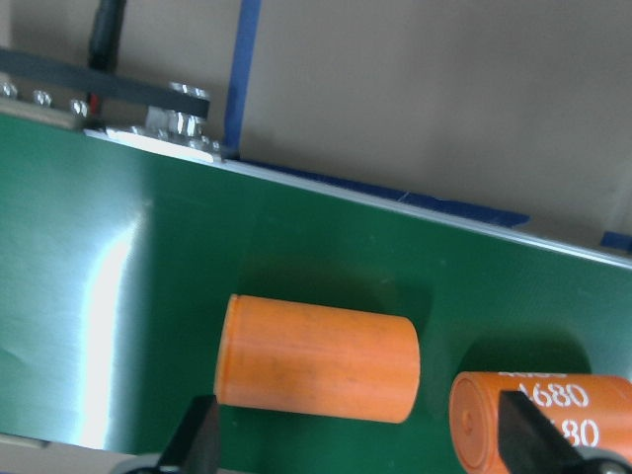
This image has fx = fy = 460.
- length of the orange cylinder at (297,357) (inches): 4
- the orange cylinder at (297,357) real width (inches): 2
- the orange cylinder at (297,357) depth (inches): 8
